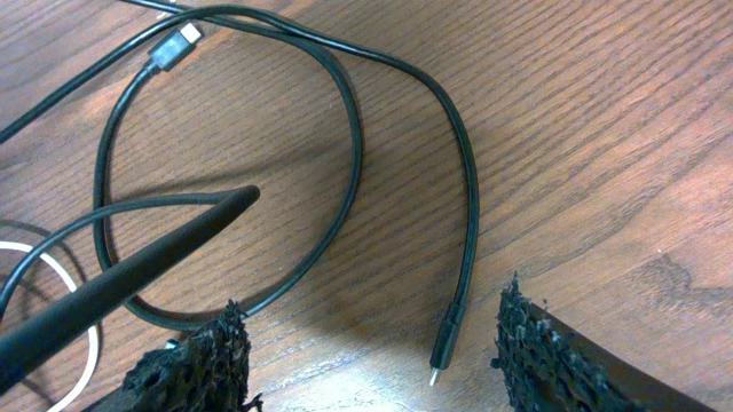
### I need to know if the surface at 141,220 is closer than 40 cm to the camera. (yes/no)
Yes

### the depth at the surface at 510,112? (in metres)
It's roughly 0.163 m from the lens.

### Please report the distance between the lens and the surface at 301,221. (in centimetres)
16.6 cm or so.

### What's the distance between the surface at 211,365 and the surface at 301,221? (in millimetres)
I get 93 mm.

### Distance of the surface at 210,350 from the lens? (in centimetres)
7.7 cm.

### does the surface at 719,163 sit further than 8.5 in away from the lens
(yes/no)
No

